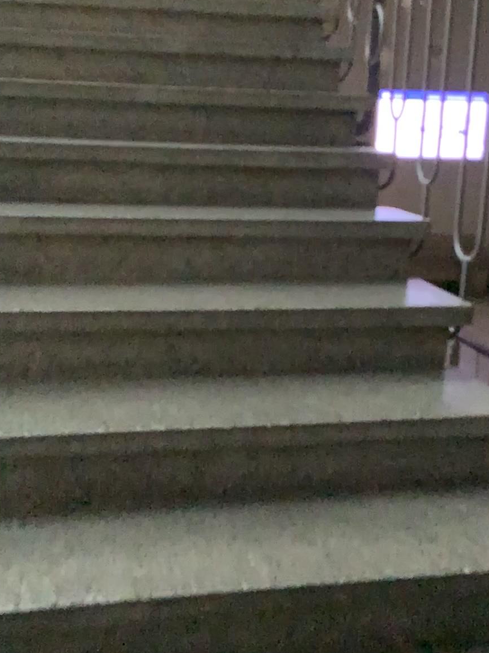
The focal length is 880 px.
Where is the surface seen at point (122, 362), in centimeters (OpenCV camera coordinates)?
(-26, 8, 187)

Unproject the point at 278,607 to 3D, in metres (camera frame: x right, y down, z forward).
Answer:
(0.05, 0.44, 1.40)

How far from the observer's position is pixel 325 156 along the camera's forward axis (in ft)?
8.32

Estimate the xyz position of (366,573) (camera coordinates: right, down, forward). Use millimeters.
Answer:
(196, 396, 1417)

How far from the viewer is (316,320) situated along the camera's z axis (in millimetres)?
1945

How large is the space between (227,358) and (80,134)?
96 centimetres

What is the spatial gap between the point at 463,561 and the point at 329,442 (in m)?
0.34

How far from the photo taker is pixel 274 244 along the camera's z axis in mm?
2187

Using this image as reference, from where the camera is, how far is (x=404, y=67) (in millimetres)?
2518

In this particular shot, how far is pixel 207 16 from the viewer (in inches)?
122

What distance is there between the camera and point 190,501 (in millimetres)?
1658

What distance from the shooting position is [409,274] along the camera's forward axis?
224 cm

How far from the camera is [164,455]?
1.63 m

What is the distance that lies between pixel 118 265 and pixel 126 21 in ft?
4.22

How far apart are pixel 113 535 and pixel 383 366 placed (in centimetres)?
74

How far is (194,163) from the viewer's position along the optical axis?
2.44 metres

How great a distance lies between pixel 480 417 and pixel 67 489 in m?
0.81
